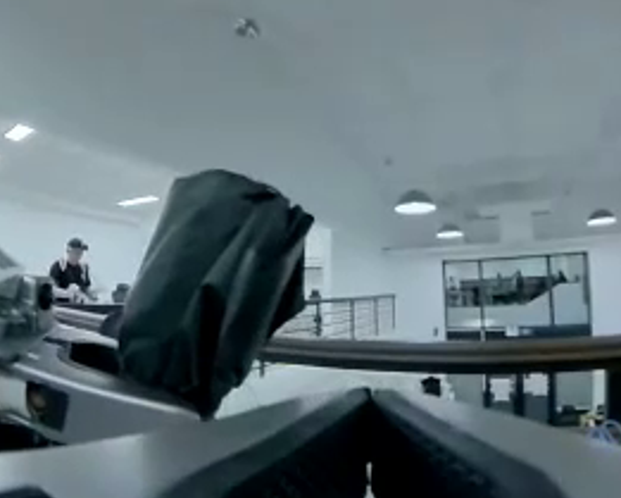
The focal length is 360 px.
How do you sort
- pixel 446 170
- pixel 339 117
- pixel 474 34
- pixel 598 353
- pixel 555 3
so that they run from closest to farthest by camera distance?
pixel 598 353
pixel 555 3
pixel 474 34
pixel 339 117
pixel 446 170

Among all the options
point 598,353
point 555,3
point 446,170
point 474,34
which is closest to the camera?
point 598,353

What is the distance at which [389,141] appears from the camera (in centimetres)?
505.6

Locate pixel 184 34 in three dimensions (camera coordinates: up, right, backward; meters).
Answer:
(1.946, -1.240, -2.993)

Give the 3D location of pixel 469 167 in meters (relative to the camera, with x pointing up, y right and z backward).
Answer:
(1.367, 2.701, -5.600)

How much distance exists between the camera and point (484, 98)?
3.858 metres

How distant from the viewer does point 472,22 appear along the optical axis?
9.078 ft

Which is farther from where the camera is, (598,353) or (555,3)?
(555,3)

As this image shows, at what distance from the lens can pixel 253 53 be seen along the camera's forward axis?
10.795 ft

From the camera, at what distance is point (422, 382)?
765.1 cm

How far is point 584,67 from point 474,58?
1324mm

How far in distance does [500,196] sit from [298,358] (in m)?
6.223

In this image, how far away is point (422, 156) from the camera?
211.72 inches

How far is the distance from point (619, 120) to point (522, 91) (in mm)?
1719

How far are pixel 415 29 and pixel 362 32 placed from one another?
1.689ft

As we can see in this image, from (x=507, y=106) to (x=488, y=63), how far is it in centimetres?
90.4

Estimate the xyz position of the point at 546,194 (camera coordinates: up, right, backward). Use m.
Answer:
(0.955, 4.317, -5.661)

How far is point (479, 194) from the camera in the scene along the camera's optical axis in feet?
20.569

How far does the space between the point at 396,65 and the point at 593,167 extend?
4.225m

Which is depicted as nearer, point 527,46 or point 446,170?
point 527,46

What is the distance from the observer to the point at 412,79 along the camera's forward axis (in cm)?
371.6

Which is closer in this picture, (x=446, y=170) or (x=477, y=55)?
(x=477, y=55)

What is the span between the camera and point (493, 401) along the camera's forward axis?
298.36 inches
